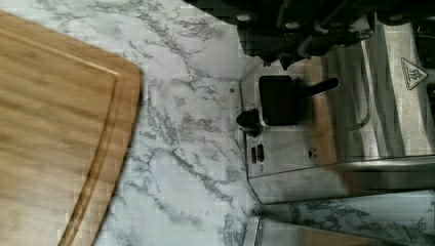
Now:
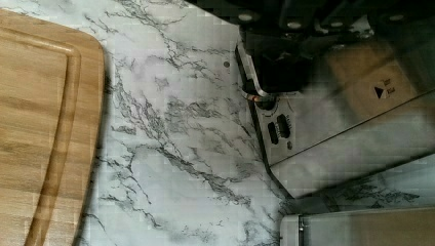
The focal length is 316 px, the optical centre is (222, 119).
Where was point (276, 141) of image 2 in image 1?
[255, 162]
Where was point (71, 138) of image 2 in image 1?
[111, 140]
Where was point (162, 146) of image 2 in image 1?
[173, 150]
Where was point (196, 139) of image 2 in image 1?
[199, 148]
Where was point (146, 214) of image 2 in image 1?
[155, 199]
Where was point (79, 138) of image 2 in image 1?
[116, 141]
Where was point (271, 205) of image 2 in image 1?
[247, 205]
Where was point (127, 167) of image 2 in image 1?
[146, 163]
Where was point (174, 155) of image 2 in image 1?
[181, 158]
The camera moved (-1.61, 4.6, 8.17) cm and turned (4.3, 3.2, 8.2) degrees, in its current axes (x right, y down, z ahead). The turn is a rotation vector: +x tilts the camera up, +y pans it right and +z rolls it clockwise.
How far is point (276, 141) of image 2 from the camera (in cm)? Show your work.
Same point in image 1: (255, 162)
Lens distortion: small
Corrected for the turn = (255, 162) rotated by (-4.3, -3.2, -8.2) degrees = (245, 182)
Disparity in y = 182 - 141 = 41 px
Pixels from centre = 182 - 119 = 63 px
Depth = (focal length * move down - pixels from centre * move ahead) / disparity = (316 * 4.6 - 63 * 8.17) / 41 = (1453.6 - 514.71) / 41 = 938.89 / 41 = 22.9 cm
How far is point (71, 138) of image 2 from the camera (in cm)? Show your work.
Same point in image 1: (111, 140)
Lens distortion: small
Corrected for the turn = (111, 140) rotated by (-4.3, -3.2, -8.2) degrees = (96, 182)
Disparity in y = 182 - 138 = 44 px
Pixels from centre = 182 - 119 = 63 px
Depth = (focal length * move down - pixels from centre * move ahead) / disparity = (316 * 4.6 - 63 * 8.17) / 44 = (1453.6 - 514.71) / 44 = 938.89 / 44 = 21.3 cm
